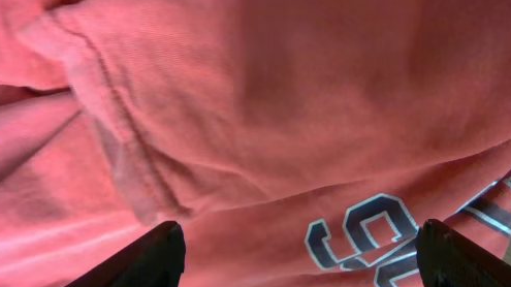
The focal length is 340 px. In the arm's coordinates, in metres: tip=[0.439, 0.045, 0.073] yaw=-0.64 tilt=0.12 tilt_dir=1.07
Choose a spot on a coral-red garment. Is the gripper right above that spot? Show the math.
Coral-red garment: pixel (325, 82)
Spot straight below the gripper: (301, 164)
Error right in the image ≈ 0.009 m
Error up in the image ≈ 0.034 m
Image right, in the arm's axes = (cos(yaw), sin(yaw)) = (cos(-0.64), sin(-0.64)) = (0.802, -0.597)
Image up, in the arm's axes = (-sin(yaw), cos(yaw)) = (0.597, 0.802)
Move = error right × image right + error up × image up = 0.009 × (0.802, -0.597) + 0.034 × (0.597, 0.802) = (0.028, 0.022) m
New position = tip + move = (0.439, 0.045) + (0.028, 0.022) = (0.467, 0.067) m
Distance to move = √(0.028² + 0.022²) = 0.036 m
Lined up (within 0.02 m)? 0.036 ≥ 0.02, so no
